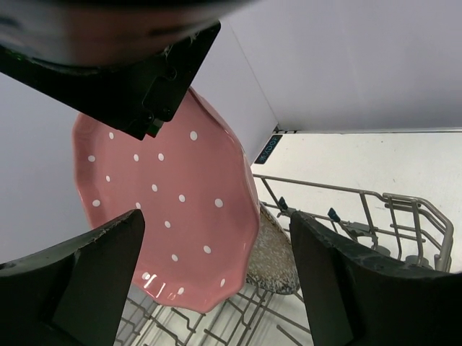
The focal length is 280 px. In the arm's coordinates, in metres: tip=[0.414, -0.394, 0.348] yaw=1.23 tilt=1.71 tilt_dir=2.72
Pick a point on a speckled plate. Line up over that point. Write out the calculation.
Speckled plate: pixel (188, 178)
Going straight down, the gripper lands: below the picture
Offset right in the picture ≈ -0.029 m
Offset up in the picture ≈ 0.049 m
Picture right, in the arm's axes = (cos(yaw), sin(yaw)) = (cos(1.23), sin(1.23)) = (0.334, 0.942)
Picture up, in the arm's axes = (-sin(yaw), cos(yaw)) = (-0.942, 0.334)
Move = offset right × picture right + offset up × picture up = -0.029 × (0.334, 0.942) + 0.049 × (-0.942, 0.334) = (-0.056, -0.011) m
Target = tip + move = (0.414, -0.394) + (-0.056, -0.011) = (0.358, -0.405) m
Length of the move = √((-0.056)² + (-0.011)²) = 0.057 m
Lined up before the move (within 0.02 m)? 0.057 ≥ 0.02, so no
